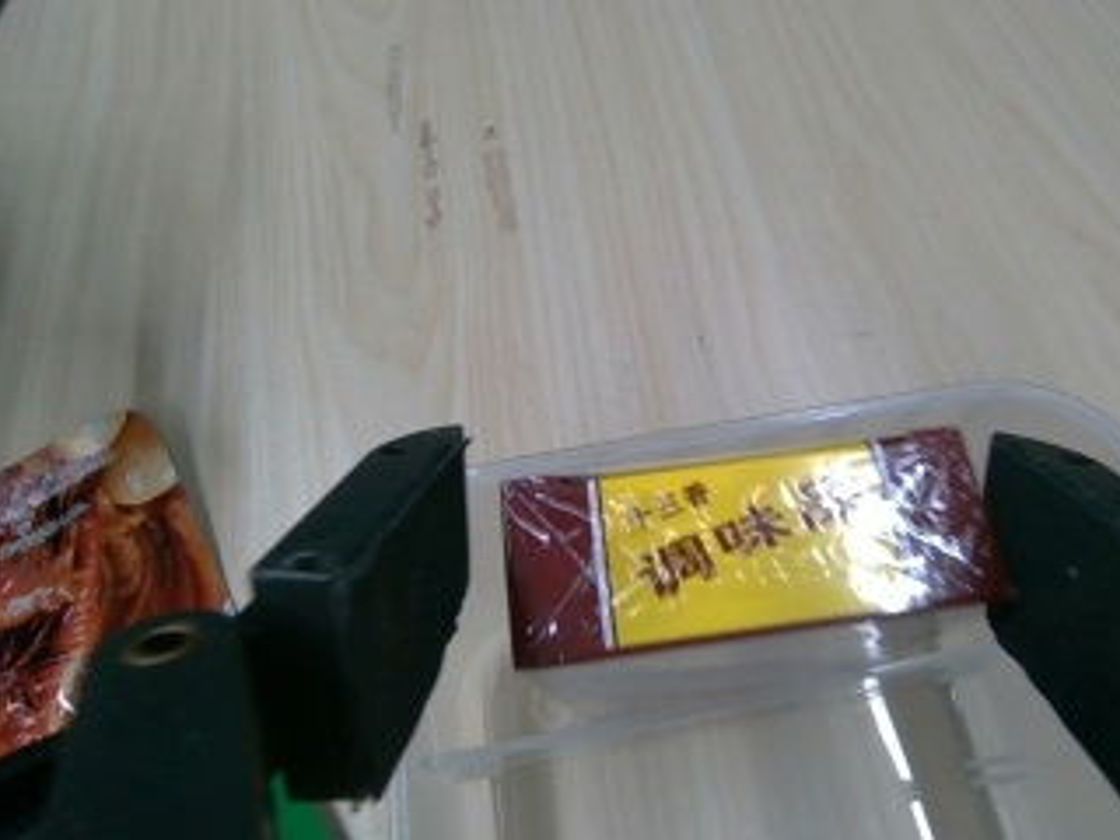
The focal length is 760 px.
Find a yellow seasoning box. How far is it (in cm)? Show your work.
Pixel: (715, 551)
Edges: (510, 575), (981, 508)
Span in pixels = sqrt((981 - 510)^2 + (575 - 508)^2) = 476 px
Physical span: about 5.5 cm
Depth = focal length * physical span / span in pixels = 760 * 5.5 / 476 = 8.8 cm
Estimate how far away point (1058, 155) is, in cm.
28.6
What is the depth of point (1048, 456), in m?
0.084
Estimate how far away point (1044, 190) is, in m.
0.279
